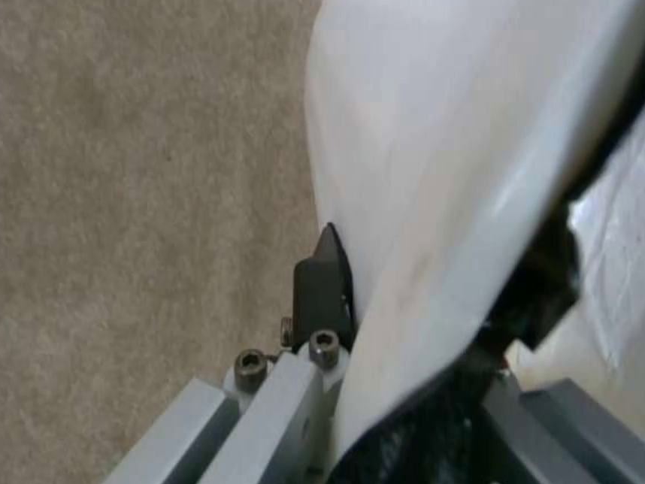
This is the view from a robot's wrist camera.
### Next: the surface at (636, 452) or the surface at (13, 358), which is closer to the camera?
surface at (636, 452)

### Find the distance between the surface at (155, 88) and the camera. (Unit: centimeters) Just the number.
32.9

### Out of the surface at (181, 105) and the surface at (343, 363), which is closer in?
surface at (343, 363)

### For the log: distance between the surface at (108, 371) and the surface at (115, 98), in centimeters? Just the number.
17.6

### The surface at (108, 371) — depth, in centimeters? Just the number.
30.0

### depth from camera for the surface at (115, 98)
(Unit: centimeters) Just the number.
31.0

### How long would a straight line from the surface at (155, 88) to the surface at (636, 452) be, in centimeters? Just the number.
36.1

